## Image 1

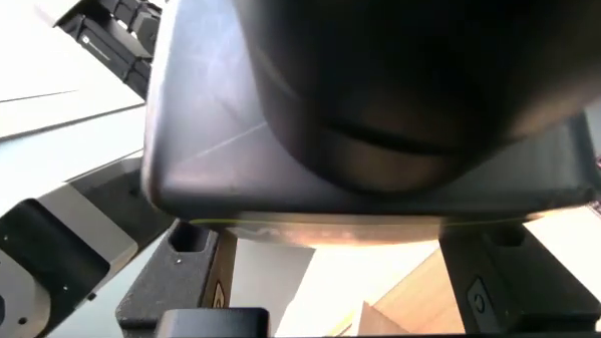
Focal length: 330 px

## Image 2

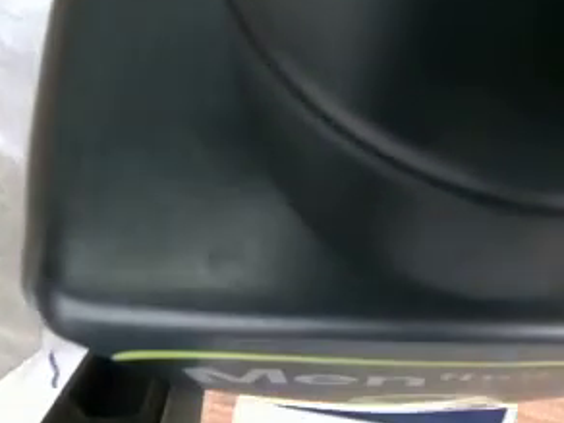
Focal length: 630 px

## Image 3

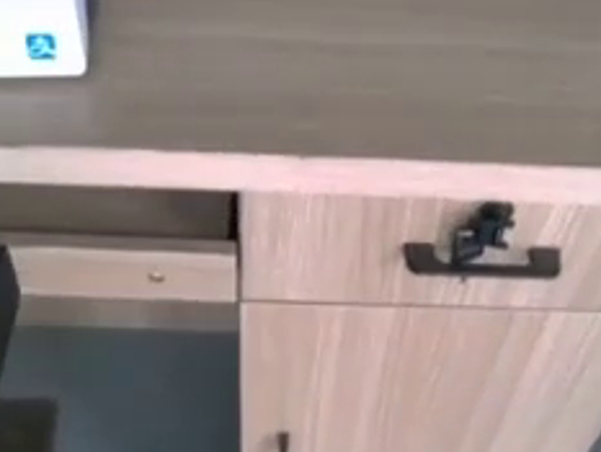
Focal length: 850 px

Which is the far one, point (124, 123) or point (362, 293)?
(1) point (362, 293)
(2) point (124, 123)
(1)

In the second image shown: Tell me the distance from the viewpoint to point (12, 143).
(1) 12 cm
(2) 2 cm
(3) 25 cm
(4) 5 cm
(3)

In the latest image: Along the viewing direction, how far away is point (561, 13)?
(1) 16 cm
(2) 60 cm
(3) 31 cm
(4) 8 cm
(2)

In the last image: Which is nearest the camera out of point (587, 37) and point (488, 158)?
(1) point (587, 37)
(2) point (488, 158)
(2)

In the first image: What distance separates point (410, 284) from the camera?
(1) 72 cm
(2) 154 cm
(1)

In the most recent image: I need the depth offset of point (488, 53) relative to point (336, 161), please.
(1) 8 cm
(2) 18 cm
(1)

